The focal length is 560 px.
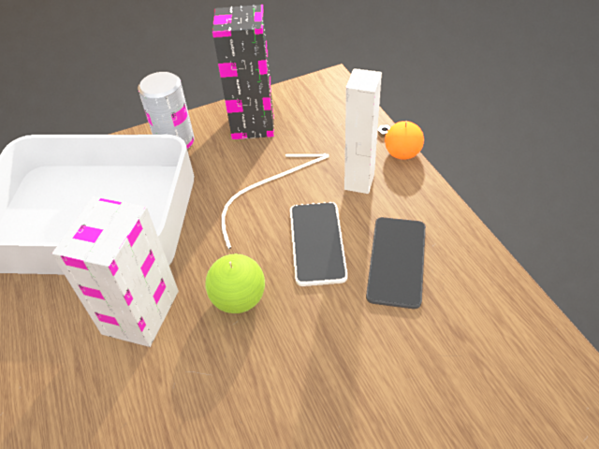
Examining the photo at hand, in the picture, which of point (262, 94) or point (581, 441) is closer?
point (581, 441)

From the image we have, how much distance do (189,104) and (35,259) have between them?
1383mm

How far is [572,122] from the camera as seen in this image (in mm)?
1882

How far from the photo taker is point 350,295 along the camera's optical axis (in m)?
0.74

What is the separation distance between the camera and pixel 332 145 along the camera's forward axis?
93.5cm

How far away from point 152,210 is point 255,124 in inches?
8.84

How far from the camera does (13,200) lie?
883 millimetres

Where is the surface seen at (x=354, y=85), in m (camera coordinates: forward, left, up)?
(0.725, -0.070, 0.179)

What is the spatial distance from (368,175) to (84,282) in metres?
0.42

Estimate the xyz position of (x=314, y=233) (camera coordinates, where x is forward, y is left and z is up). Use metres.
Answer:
(0.801, -0.021, -0.013)

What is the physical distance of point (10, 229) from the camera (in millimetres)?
842

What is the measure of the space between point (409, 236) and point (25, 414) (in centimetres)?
53.5

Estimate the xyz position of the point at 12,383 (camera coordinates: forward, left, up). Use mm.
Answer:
(680, 350, -194)

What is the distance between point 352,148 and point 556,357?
37.2 cm

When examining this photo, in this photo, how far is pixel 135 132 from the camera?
0.98m

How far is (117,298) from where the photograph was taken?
0.63 metres

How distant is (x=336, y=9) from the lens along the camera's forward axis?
2.44m

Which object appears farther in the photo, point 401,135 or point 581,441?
point 401,135

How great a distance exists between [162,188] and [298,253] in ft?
0.84

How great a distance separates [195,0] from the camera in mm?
2566
